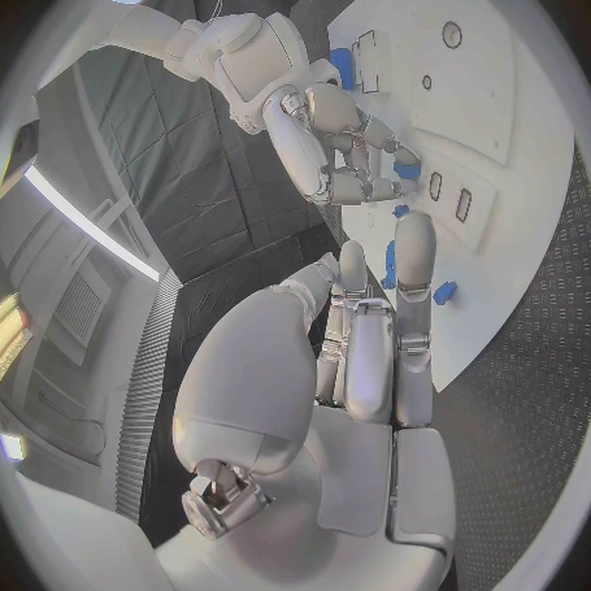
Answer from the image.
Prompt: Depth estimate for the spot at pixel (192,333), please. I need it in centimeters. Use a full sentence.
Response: The range from the camera to the spot at pixel (192,333) is 108.0 centimeters.

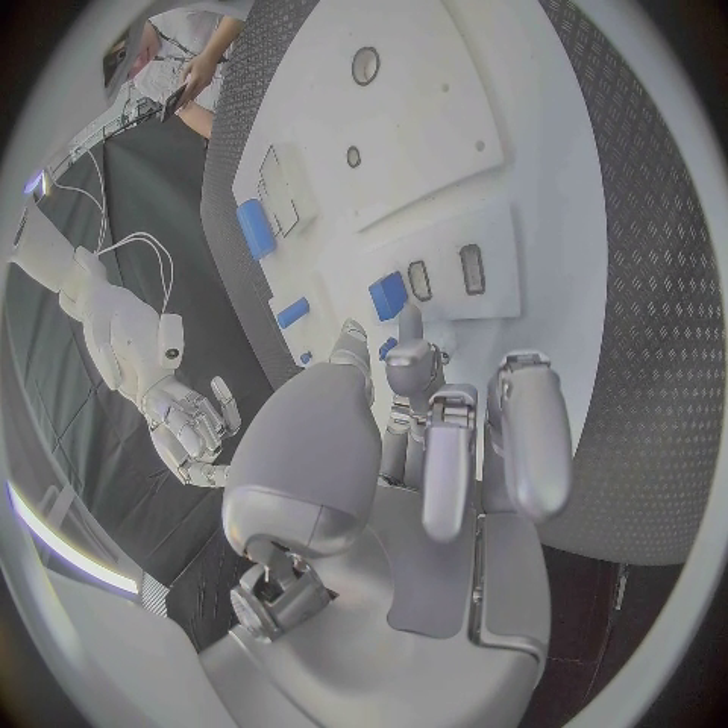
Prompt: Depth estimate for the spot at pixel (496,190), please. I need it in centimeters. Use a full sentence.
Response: The range from the camera to the spot at pixel (496,190) is 7.8 centimeters.

